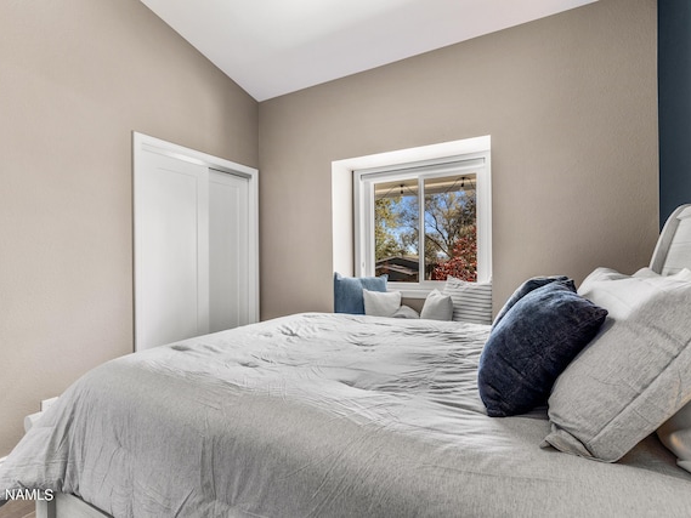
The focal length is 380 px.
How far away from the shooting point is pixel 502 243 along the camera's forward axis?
2.69 meters

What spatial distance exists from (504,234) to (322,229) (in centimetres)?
154

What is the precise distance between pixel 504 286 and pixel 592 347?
1.91m

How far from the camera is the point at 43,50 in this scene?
223 centimetres

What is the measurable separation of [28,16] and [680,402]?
3246 millimetres

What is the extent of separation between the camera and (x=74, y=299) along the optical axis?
2.37 meters

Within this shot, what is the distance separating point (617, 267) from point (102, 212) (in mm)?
3286

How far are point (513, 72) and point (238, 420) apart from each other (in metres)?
2.74

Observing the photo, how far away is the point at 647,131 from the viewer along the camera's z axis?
7.42 feet

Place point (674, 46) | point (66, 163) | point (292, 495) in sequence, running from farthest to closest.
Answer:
point (66, 163) → point (674, 46) → point (292, 495)

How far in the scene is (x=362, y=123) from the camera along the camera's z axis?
3.24m

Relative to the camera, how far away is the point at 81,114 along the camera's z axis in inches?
95.0

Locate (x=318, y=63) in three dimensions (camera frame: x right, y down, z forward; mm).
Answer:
(-220, -1610, 3167)

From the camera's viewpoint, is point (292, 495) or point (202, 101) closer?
point (292, 495)

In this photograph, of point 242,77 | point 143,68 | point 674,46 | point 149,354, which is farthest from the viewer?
point 242,77

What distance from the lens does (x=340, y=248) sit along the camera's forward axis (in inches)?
140

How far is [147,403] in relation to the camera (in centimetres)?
117

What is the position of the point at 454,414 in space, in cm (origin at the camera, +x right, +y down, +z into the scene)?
(27, 39, 96)

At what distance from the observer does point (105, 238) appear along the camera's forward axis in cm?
254

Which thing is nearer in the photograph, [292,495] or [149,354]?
[292,495]

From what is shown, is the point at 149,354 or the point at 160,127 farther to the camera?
the point at 160,127

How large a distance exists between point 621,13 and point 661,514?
2.78 m

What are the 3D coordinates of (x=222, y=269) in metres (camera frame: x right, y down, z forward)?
(-1.14, 0.10, 3.57)
